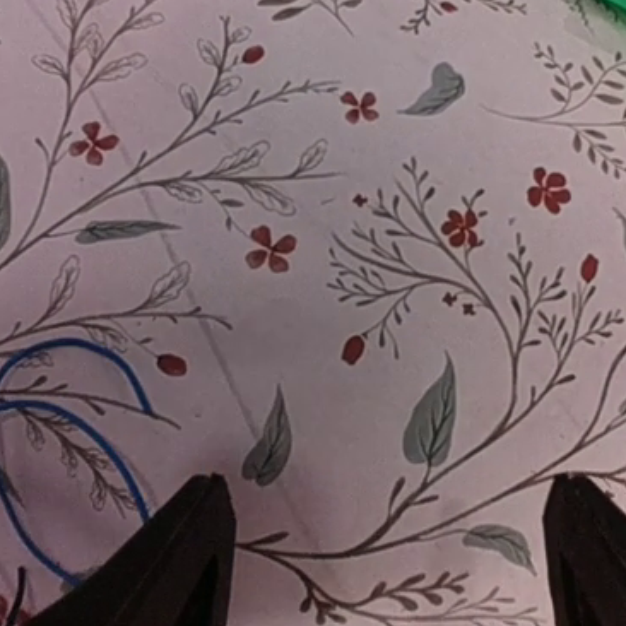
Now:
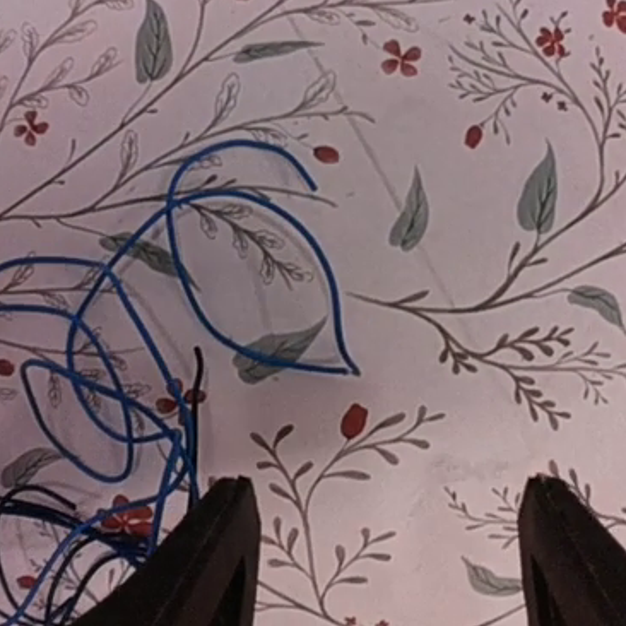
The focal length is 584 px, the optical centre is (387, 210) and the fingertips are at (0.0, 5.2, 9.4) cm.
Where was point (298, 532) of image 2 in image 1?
out of view
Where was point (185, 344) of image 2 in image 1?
[10, 561]
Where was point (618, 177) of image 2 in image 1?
[534, 393]
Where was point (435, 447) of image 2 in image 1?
out of view
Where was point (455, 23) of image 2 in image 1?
[342, 205]
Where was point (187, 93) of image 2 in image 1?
[22, 273]
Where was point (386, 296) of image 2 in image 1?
[237, 536]
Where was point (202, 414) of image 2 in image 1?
out of view
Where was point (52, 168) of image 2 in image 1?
out of view
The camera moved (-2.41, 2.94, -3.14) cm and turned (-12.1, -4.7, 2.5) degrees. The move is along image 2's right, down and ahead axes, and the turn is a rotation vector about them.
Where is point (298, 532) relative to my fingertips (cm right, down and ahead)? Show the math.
Match in image 1: out of view, so can't triangulate
Depth ≈ 16.6 cm
Right of the camera ≈ -2.9 cm
Down from the camera ≈ 10.3 cm
From the fingertips = (right, down, depth) - fingertips = (-2.9, 10.3, 16.6) - (0.0, 5.2, 9.4) = (-2.9, 5.1, 7.2) cm
Would closing now pinch that exact spot? no
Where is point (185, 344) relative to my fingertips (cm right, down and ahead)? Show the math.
Match in image 1: (10, 561)
Lens distortion: too large to triangulate
Depth ≈ 16.9 cm
Right of the camera ≈ -6.2 cm
Down from the camera ≈ 4.1 cm
From the fingertips = (right, down, depth) - fingertips = (-6.2, 4.1, 16.9) - (0.0, 5.2, 9.4) = (-6.2, -1.1, 7.5) cm
Would closing now pinch that exact spot? no
